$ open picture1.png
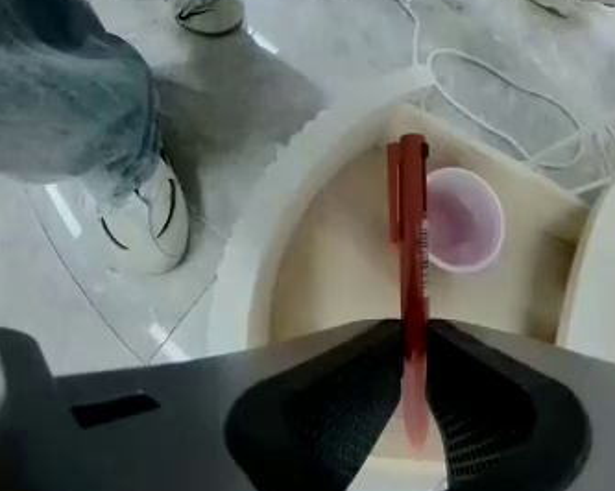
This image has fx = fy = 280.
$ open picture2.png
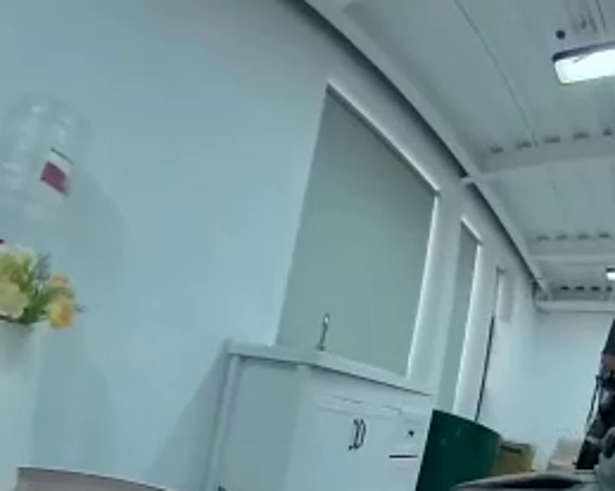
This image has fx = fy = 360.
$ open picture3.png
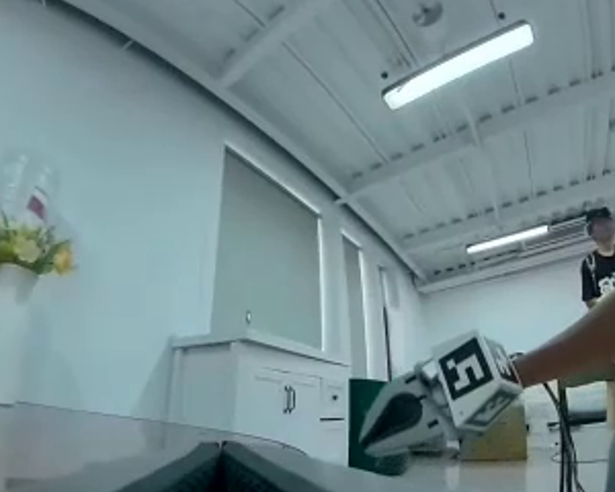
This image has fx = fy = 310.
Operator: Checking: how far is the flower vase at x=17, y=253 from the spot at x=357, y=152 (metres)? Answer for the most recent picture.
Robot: 3.28
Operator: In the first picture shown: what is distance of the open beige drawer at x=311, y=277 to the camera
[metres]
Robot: 0.24
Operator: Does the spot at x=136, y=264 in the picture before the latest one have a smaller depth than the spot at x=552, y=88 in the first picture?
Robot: No.
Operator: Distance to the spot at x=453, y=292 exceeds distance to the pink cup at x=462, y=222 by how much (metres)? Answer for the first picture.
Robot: 0.04
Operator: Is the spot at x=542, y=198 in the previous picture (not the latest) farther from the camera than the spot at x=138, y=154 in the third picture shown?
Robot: Yes.
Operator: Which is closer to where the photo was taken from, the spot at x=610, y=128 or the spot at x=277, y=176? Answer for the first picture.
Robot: spot at x=277, y=176
